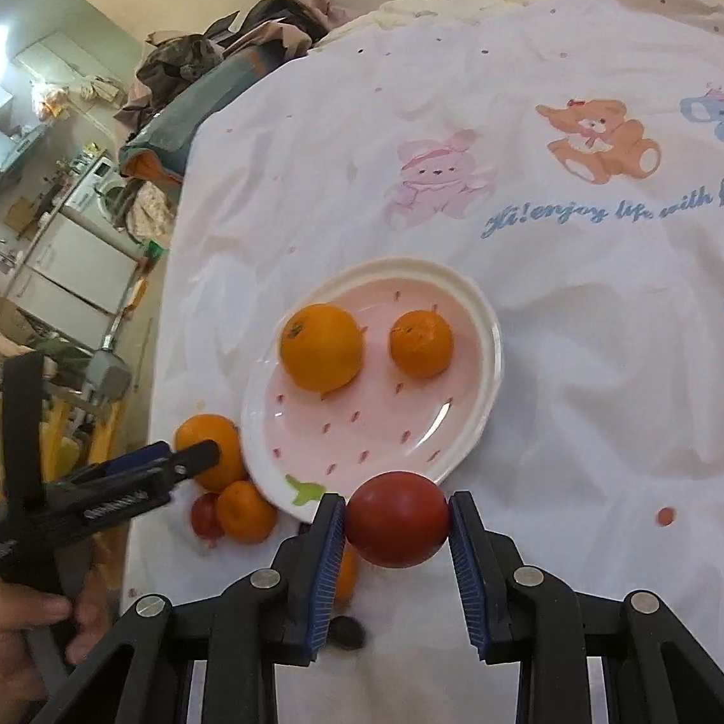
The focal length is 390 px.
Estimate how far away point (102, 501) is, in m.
0.15
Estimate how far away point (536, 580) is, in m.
0.07
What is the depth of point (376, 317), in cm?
29.7
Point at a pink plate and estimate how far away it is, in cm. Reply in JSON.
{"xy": [308, 445], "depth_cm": 27.9}
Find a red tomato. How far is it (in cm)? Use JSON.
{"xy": [396, 517], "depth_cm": 10.7}
